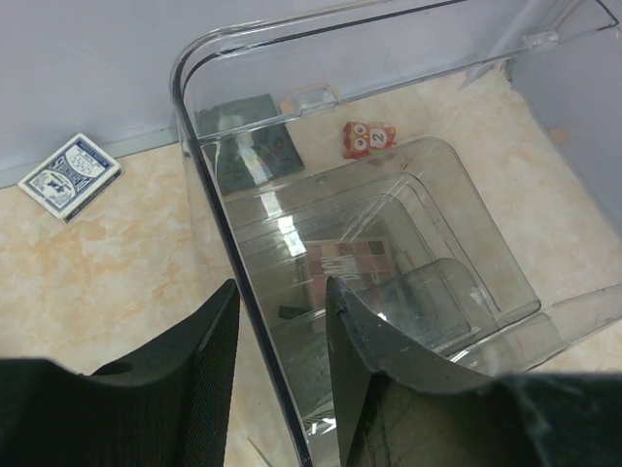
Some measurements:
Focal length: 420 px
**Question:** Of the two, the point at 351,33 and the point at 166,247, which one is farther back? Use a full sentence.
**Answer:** Comparing how far the point at 351,33 and the point at 166,247 are from the camera, the farther is the point at 166,247.

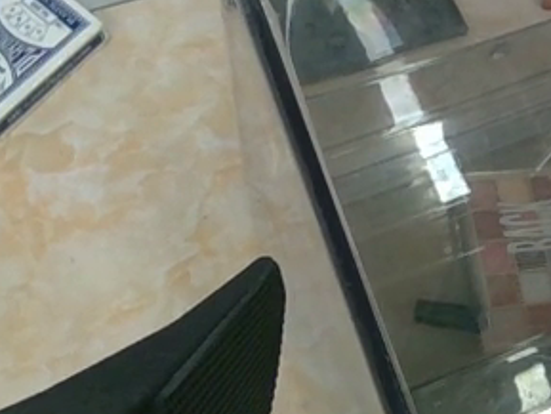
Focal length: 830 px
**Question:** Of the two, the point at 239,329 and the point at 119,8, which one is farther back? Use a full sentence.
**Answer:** Comparing how far the point at 239,329 and the point at 119,8 are from the camera, the farther is the point at 119,8.

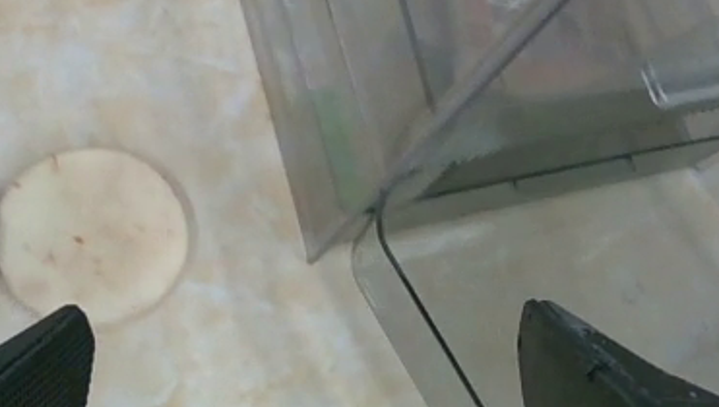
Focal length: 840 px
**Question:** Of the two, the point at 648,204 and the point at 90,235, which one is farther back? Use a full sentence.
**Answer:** Comparing how far the point at 648,204 and the point at 90,235 are from the camera, the farther is the point at 648,204.

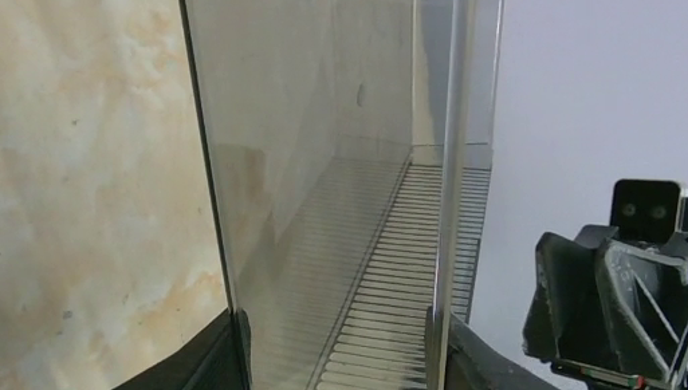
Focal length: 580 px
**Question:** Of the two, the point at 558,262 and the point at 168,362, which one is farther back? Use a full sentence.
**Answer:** Comparing how far the point at 558,262 and the point at 168,362 are from the camera, the farther is the point at 558,262.

